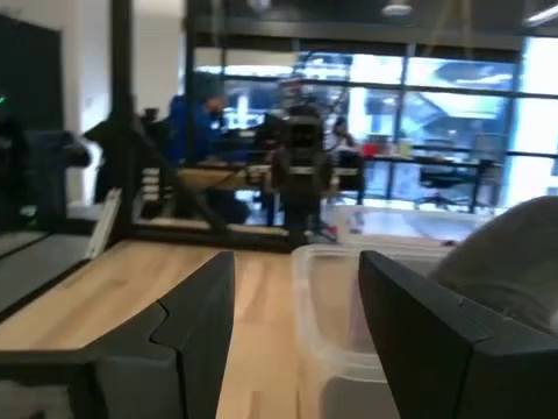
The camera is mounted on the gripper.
Q: How far is the grey hat seen at 533,251 away from the spot at pixel 233,179?
(A) 3489 mm (B) 7058 mm (C) 853 mm (D) 1725 mm
A: D
Q: How distant is the spot at pixel 262,248 from the spot at pixel 450,400?
(A) 253 mm (B) 729 mm (C) 429 mm
A: B
Q: Camera distance of the grey hat seen at 533,251?
(A) 622 mm (B) 397 mm (C) 254 mm (D) 162 mm
A: C
Q: Estimate how far the spot at pixel 169,128 lies from the spot at pixel 535,235 in the physical scene.
(A) 2024 mm (B) 3926 mm (C) 1044 mm (D) 538 mm
A: A
Q: With the spot at pixel 262,248 as zero, what's the depth of the spot at pixel 233,179?
(A) 579 mm (B) 1131 mm
A: B
Q: Report the depth value at the spot at pixel 169,128.
(A) 3469 mm (B) 2064 mm
A: B
